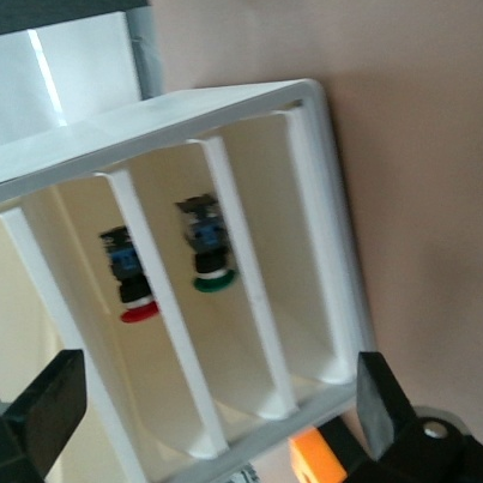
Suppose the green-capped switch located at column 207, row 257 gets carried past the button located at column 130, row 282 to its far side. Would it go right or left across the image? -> left
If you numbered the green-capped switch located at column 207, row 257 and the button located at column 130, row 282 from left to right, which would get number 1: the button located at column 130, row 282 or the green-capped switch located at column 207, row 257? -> the button
